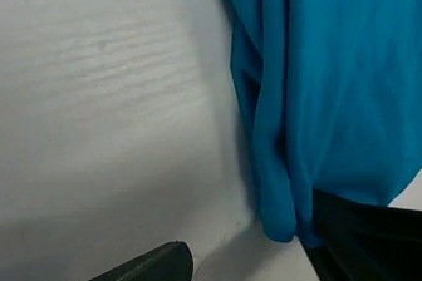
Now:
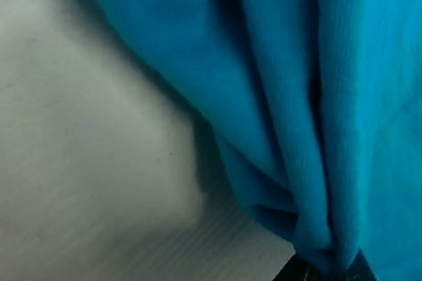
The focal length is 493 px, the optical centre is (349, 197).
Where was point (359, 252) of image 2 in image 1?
moved
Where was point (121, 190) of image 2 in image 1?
[217, 31]
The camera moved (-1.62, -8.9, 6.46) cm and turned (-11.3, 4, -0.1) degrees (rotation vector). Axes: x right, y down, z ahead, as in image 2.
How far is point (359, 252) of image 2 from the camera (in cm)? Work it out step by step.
Match in image 1: it moved, so can't triangulate
Depth by eye ≈ 13.1 cm
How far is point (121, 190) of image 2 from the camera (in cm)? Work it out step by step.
Match in image 1: (217, 31)
Lens distortion: small
With the camera's turn undone = (217, 31) rotated by (11.3, -4, 0.1) degrees = (165, -92)
Parallax in y = -92 - 190 = -282 px
Pixels from centre = -92 - 197 = -289 px
Depth = (focal length × move down - pixels from centre × move ahead) / parallax = (493 × (-8.9) - (-289) × 6.46) / (-282) = (-4387.7 - (-1866.94)) / (-282) = -2520.76 / (-282) = 8.9 cm
